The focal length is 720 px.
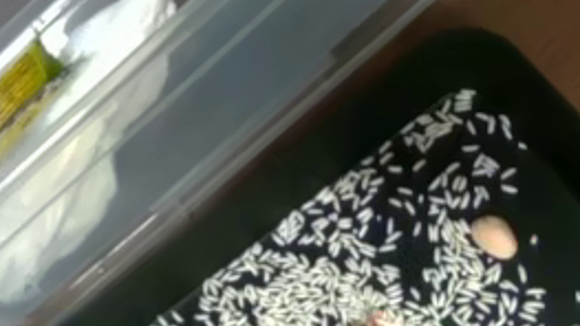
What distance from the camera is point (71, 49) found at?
0.309 meters

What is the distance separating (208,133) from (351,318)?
0.095 m

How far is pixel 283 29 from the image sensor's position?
0.267m

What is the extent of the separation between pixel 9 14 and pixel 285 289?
183mm

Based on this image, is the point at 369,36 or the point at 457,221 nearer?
the point at 457,221

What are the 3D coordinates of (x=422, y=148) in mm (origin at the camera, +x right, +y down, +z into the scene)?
(55, -6, 295)

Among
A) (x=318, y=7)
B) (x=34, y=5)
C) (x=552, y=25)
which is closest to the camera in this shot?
(x=318, y=7)

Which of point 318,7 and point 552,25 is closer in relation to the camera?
point 318,7

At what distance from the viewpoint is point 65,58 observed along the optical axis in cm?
30.7

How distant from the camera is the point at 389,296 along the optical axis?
282 mm

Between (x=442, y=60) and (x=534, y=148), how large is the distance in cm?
5.2

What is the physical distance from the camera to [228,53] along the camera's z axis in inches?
9.98

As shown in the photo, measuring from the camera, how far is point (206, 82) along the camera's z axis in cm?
26.4

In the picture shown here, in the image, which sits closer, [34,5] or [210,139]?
[210,139]

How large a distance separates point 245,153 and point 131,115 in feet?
0.240

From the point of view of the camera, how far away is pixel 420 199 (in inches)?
11.41

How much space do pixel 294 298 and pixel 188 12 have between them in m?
0.128

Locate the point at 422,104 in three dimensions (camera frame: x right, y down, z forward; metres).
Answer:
(0.055, -0.024, 0.299)

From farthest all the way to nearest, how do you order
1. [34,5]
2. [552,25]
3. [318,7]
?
[34,5], [552,25], [318,7]

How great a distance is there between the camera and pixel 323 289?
0.290 m

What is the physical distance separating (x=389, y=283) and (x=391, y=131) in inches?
2.51

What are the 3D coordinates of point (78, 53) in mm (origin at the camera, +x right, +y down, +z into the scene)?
(-90, -46, 308)

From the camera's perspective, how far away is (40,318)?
0.317 meters
